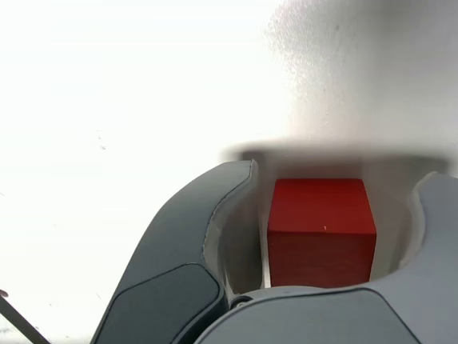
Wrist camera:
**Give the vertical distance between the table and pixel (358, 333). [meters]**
0.096 m

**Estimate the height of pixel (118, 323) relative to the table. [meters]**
0.095 m

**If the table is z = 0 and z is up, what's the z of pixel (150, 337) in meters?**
0.098 m

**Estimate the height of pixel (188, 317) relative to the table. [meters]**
0.093 m

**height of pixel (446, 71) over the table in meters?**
0.000 m

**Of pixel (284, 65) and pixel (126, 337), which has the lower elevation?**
pixel (284, 65)

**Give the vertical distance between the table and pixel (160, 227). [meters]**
0.066 m

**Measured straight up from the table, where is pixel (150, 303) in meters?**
0.090 m

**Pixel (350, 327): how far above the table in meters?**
0.095 m

